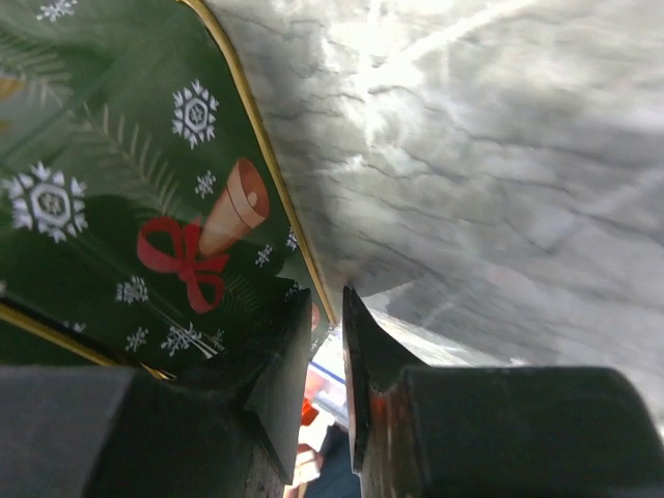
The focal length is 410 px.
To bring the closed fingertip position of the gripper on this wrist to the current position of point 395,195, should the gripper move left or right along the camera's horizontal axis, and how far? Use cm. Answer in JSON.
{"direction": "right", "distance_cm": 1.7}

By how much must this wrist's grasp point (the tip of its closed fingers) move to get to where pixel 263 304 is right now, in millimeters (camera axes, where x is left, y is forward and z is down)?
(17, -33, -2)

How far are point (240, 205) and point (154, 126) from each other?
2.8cm

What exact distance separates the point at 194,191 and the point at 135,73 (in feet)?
0.081

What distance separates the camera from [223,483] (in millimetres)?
65

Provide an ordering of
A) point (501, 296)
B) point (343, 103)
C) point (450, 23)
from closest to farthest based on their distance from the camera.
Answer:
point (450, 23) → point (343, 103) → point (501, 296)

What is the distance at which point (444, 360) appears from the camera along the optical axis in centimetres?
15.0

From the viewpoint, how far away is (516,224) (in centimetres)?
7.0

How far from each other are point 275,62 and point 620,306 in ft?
0.246

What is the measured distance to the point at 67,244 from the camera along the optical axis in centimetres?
6.8

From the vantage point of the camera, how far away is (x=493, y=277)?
0.087 metres

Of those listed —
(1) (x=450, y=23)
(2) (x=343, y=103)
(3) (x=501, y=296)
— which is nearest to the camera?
(1) (x=450, y=23)

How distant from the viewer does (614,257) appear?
63mm

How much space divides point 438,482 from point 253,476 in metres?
0.056

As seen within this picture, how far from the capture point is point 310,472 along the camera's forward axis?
3.390ft

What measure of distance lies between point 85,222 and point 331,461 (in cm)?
114.5

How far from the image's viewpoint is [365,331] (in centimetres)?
10.2

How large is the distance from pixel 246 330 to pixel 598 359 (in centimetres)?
8.7

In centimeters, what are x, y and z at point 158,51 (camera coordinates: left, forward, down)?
(3.1, 7.0, -3.4)

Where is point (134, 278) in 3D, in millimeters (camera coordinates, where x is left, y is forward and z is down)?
(40, 79, 6)

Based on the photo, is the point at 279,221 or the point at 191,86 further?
the point at 279,221

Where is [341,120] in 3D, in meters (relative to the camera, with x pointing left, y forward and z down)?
(0.000, 0.074, -0.023)

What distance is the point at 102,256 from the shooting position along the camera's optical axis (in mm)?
73

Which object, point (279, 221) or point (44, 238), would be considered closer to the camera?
point (44, 238)

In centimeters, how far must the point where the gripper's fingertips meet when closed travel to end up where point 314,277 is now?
1.1

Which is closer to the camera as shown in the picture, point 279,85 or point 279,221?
point 279,85

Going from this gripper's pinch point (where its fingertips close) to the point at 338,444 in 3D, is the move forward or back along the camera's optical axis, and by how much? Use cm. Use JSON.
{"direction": "forward", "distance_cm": 94.6}
